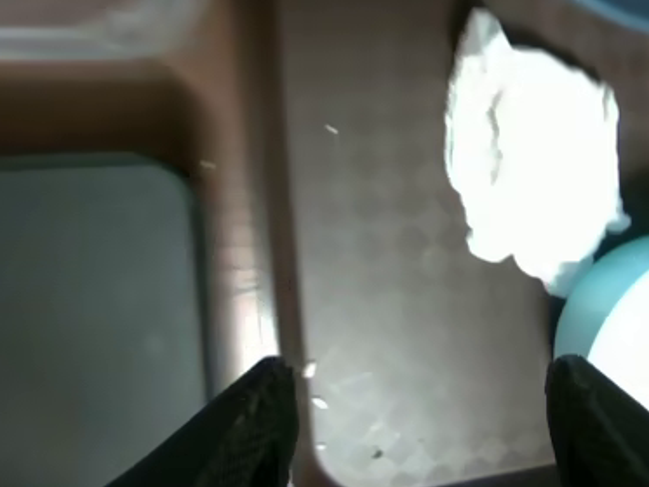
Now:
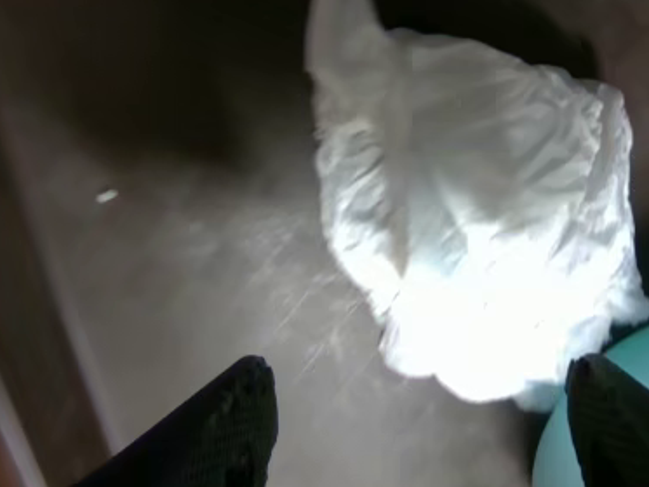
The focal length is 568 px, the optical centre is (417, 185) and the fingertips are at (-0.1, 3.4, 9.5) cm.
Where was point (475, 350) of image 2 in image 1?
[535, 236]
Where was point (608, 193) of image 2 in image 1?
[606, 141]
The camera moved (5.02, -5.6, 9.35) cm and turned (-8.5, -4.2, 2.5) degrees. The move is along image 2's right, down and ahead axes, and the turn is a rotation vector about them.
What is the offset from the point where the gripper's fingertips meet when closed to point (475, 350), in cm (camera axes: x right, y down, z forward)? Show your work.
Same point in image 1: (535, 236)
Lens distortion: small
Without the rotation = (535, 236) rotated by (8.5, 4.2, -2.5) degrees = (579, 146)
Disparity in y = 146 − 350 = -204 px
Pixels from centre = 146 − 185 = -39 px
Depth = (focal length × move down − pixels from centre × move ahead) ÷ disparity = (568 × (-5.6) − (-39) × 9.35) ÷ (-204) = (-3180.8 − (-364.65)) ÷ (-204) = -2816.15 ÷ (-204) = 13.8 cm
Right of the camera = (x − centre x) × depth ÷ focal length = (475 − 417) × 13.8 ÷ 568 = 1.4 cm
Down from the camera = (y − centre y) × depth ÷ focal length = (350 − 185) × 13.8 ÷ 568 = 4.0 cm
From the fingertips = (right, down, depth) − fingertips = (1.4, 4.0, 13.8) − (-0.1, 3.4, 9.5) = (1.5, 0.6, 4.3) cm
Between the fingers? no
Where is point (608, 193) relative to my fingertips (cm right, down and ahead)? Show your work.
Same point in image 1: (606, 141)
Lens distortion: small
Without the rotation = (606, 141) rotated by (8.5, 4.2, -2.5) degrees = (655, 42)
Disparity in y = 42 − 193 = -151 px
Pixels from centre = 42 − 185 = -143 px
Depth = (focal length × move down − pixels from centre × move ahead) ÷ disparity = (568 × (-5.6) − (-143) × 9.35) ÷ (-151) = (-3180.8 − (-1337.05)) ÷ (-151) = -1843.75 ÷ (-151) = 12.2 cm
Right of the camera = (x − centre x) × depth ÷ focal length = (608 − 417) × 12.2 ÷ 568 = 4.1 cm
Down from the camera = (y − centre y) × depth ÷ focal length = (193 − 185) × 12.2 ÷ 568 = 0.2 cm
From the fingertips = (right, down, depth) − fingertips = (4.1, 0.2, 12.2) − (-0.1, 3.4, 9.5) = (4.2, -3.2, 2.7) cm
Between the fingers? no
